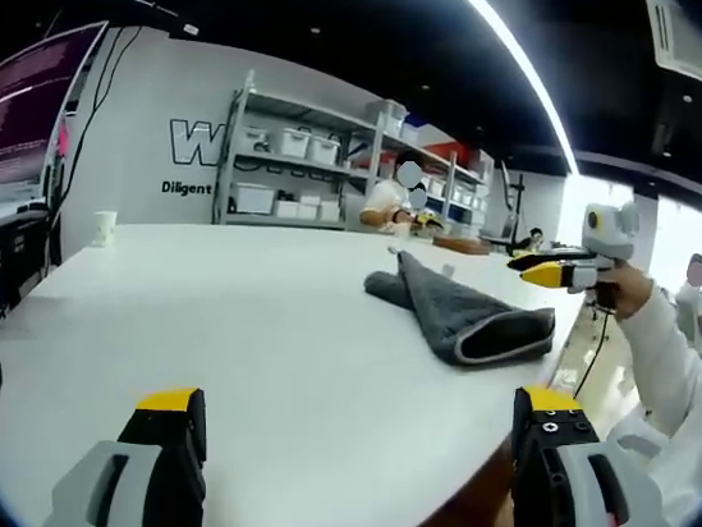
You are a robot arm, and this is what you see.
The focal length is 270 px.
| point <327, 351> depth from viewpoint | 25.5 cm |
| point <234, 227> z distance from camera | 107.2 cm |
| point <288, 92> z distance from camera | 267.2 cm |
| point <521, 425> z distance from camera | 8.1 cm |
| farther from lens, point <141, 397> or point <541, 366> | Point <541, 366> |
